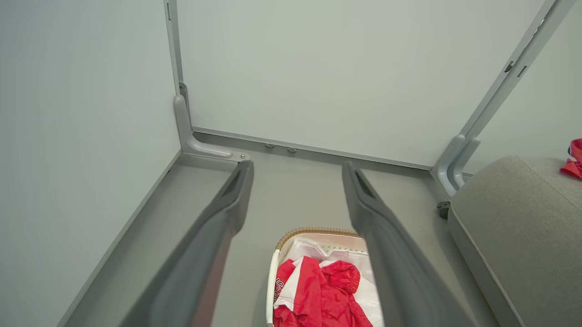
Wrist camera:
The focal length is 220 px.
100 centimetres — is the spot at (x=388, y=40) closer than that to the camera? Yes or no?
Yes
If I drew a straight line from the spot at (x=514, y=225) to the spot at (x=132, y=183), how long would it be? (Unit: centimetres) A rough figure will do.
84 centimetres
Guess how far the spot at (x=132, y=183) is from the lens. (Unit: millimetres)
468 millimetres
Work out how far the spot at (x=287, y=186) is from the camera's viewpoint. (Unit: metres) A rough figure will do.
0.75 metres
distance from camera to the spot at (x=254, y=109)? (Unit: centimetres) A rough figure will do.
74 centimetres
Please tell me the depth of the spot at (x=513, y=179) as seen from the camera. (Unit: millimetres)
498 millimetres
